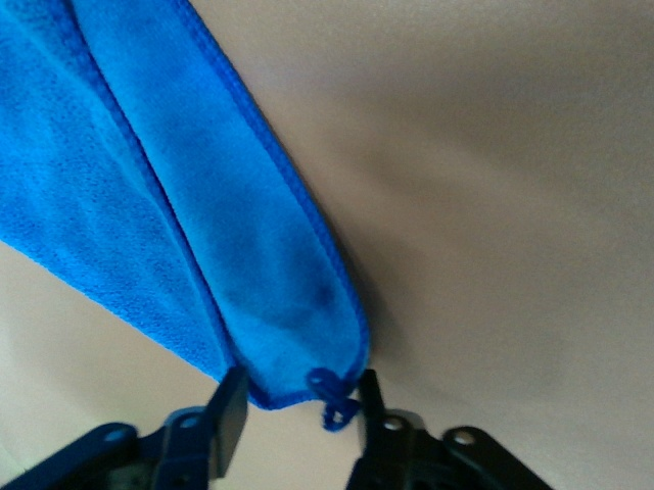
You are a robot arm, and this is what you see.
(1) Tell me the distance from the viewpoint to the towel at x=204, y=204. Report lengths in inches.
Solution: 5.5 in
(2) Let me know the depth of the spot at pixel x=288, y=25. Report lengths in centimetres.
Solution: 10.5 cm
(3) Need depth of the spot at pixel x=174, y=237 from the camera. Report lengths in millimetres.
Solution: 153 mm
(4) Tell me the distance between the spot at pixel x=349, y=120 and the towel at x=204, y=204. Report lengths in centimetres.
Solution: 6.0 cm
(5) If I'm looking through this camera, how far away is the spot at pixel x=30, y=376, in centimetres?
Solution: 31.1 cm
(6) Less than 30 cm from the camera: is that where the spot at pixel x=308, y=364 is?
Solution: Yes
